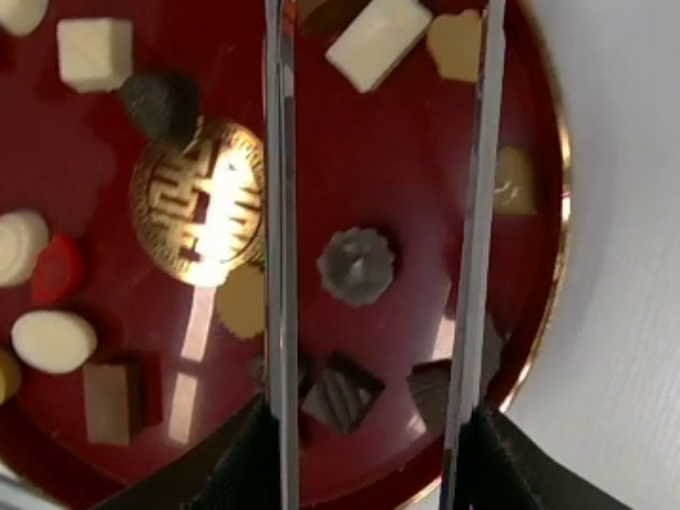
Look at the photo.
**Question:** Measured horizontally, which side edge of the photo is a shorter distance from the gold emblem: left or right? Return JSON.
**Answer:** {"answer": "left"}

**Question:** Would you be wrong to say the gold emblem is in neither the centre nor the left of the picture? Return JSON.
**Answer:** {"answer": "yes"}

